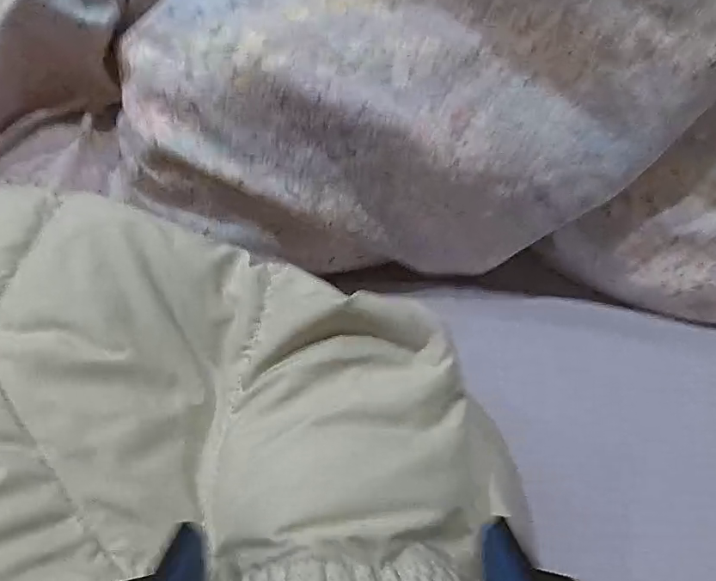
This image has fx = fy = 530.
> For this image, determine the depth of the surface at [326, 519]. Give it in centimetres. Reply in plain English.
The estimated depth of the surface at [326, 519] from the camera is 10.4 cm.
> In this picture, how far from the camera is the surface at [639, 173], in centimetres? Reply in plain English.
The surface at [639, 173] lies at roughly 22.1 cm from the camera.
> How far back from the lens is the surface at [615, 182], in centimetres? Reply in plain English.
From where the picture was taken, the surface at [615, 182] is about 22.2 cm away.
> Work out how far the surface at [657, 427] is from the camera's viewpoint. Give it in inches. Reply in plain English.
The surface at [657, 427] lies at roughly 8.6 in from the camera.
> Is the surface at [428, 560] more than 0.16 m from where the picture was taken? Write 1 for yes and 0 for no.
0
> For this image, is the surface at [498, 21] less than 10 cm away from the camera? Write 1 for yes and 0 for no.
0
